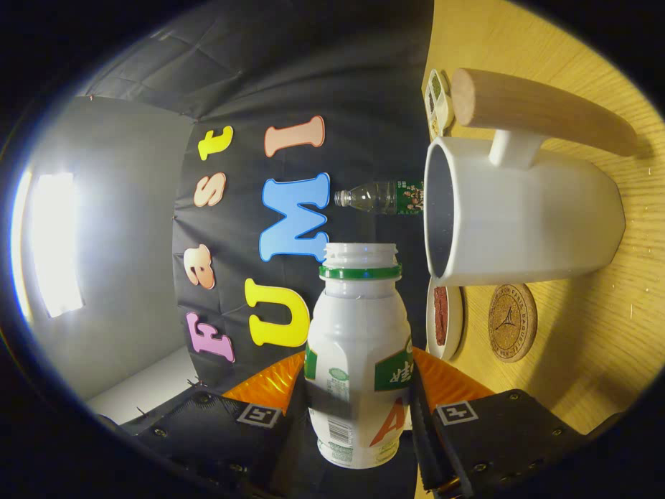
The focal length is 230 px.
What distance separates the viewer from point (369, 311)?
3.70 inches

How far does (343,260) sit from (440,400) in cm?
8.1

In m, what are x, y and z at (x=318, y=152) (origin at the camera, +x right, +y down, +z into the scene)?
(-0.064, -0.424, 0.832)

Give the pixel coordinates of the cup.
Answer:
(521, 217)

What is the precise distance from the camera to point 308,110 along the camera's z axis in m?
0.820

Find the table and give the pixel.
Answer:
(614, 332)

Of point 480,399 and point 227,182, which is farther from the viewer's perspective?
point 227,182

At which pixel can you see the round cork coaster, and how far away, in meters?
[512, 322], 0.134 meters

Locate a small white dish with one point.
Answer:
[445, 322]

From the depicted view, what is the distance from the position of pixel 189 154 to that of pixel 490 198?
147.4cm

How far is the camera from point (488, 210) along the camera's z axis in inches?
2.31

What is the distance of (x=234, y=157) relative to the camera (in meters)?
0.958

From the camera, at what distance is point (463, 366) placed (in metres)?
0.247

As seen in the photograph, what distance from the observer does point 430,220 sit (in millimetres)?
117

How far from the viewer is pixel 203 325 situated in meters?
1.059

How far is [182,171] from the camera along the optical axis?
3.596 feet

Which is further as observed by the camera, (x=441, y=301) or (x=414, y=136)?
(x=414, y=136)

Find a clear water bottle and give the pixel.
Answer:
(379, 196)

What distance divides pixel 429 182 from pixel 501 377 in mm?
191

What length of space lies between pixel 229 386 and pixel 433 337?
3.869 feet

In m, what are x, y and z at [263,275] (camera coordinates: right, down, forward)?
(-0.284, 0.119, 0.933)

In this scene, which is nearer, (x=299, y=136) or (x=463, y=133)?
(x=463, y=133)
